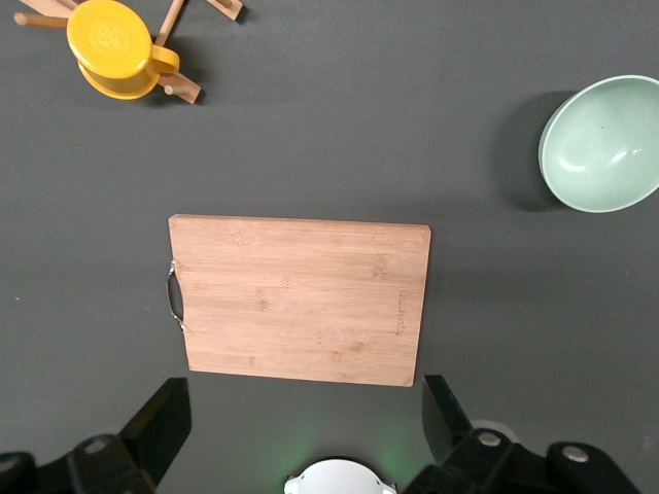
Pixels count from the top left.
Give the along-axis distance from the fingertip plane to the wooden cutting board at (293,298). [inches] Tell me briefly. The wooden cutting board: 14.5 inches.
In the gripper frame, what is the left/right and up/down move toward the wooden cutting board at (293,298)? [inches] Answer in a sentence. The gripper should go 1.6 inches to the left and 1.3 inches down.
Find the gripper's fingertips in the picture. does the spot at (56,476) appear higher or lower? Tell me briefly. In the picture, the spot at (56,476) appears lower than the gripper's fingertips.
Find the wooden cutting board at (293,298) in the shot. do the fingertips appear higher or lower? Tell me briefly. The fingertips are lower in the shot.
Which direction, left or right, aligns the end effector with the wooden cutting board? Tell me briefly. Should be left.
